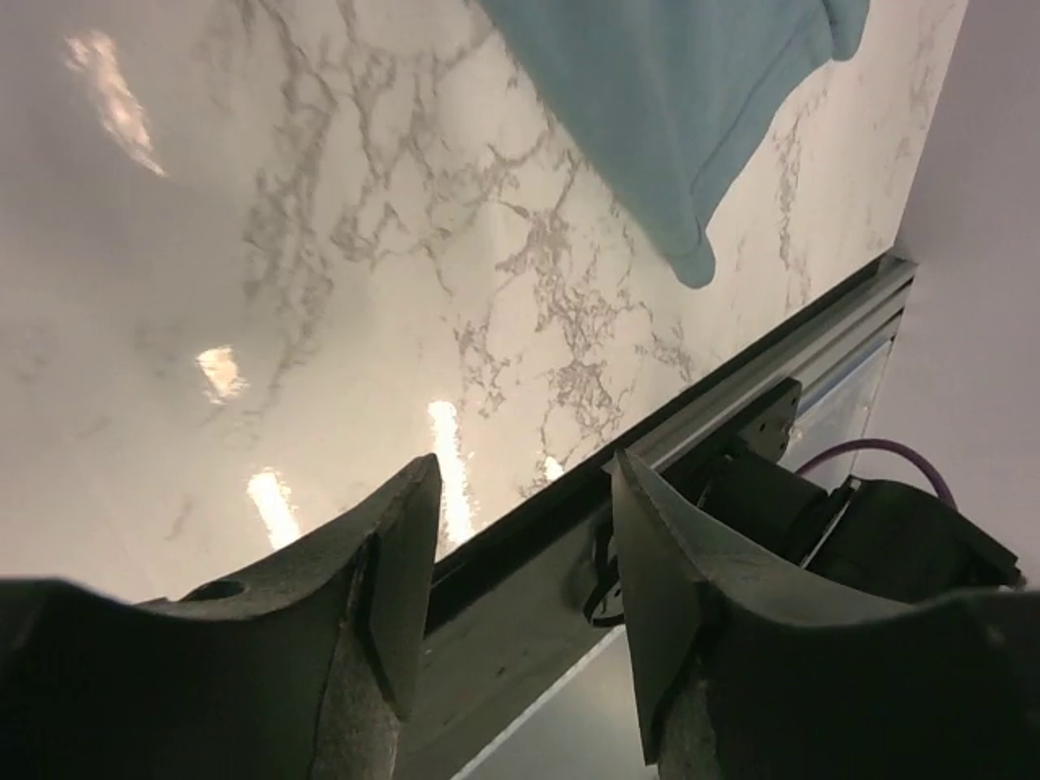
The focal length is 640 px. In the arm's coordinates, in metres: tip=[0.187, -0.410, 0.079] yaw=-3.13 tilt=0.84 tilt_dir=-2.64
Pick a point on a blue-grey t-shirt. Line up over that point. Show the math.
Blue-grey t-shirt: at (667, 88)
Where the gripper would land: (367, 375)
Error right in the picture ≈ 0.127 m
Error up in the picture ≈ 0.072 m
Picture right, in the arm's axes = (cos(yaw), sin(yaw)) = (cos(-3.13), sin(-3.13)) = (-1.000, -0.012)
Picture up, in the arm's axes = (-sin(yaw), cos(yaw)) = (0.012, -1.000)
Move = error right * picture right + error up * picture up = 0.127 * (-1.000, -0.012) + 0.072 * (0.012, -1.000) = (-0.126, -0.074) m
Target = tip + move = (0.187, -0.410) + (-0.126, -0.074) = (0.061, -0.484) m
Distance to move = sqrt((-0.126)^2 + (-0.074)^2) = 0.146 m
Lined up before the move (within 0.02 m)? 0.146 >= 0.02, so no
